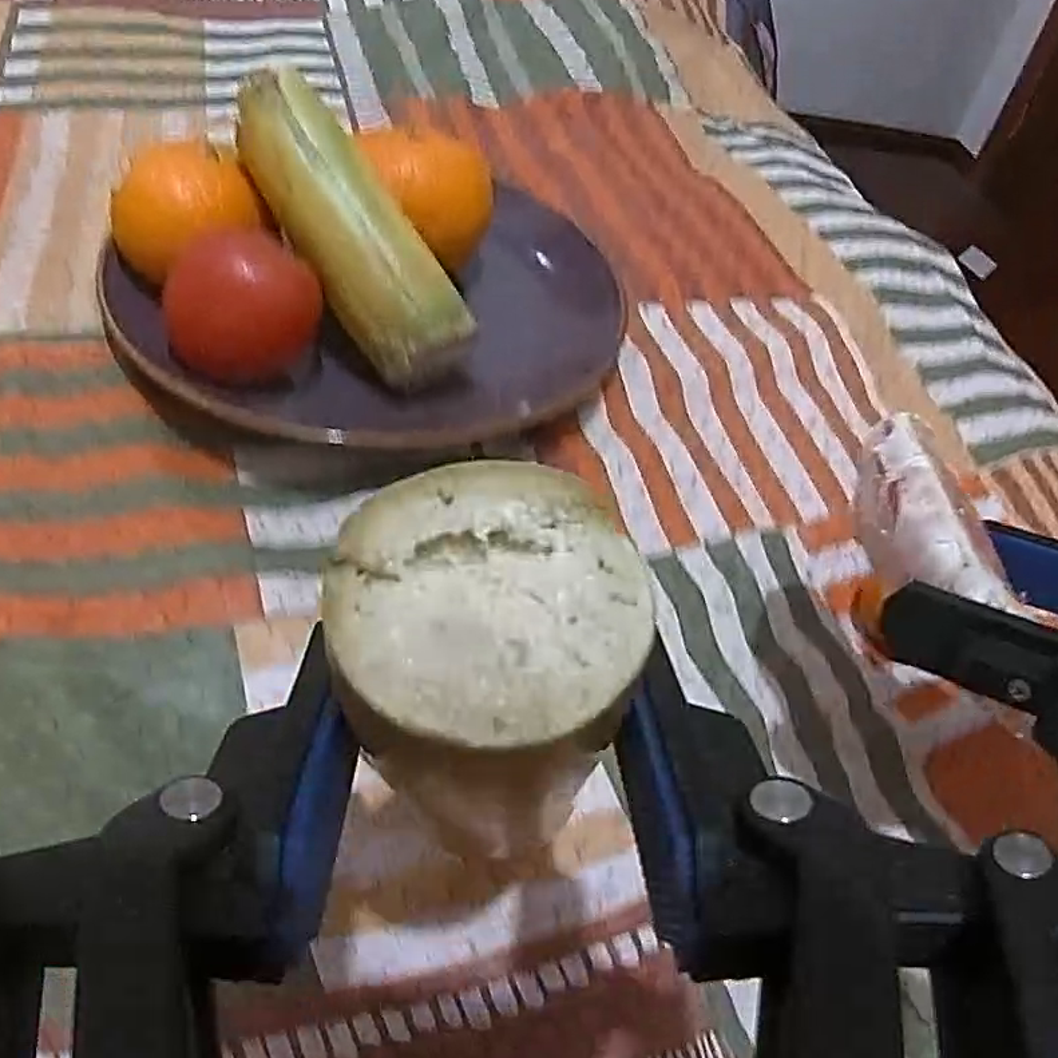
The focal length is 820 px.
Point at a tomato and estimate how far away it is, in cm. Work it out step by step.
Pixel: (238, 300)
Endpoints: (242, 230), (242, 383)
Apparent size = 383 - 230 = 153 px
Physical size ≈ 4.6 cm
Distance = focal length · physical size / apparent size = 820 · 4.6 / 153 = 24.7 cm
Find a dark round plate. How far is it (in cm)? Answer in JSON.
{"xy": [543, 294], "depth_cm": 31.6}
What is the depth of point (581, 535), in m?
0.10
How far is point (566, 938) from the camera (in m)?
0.17
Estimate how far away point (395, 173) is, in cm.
28.1
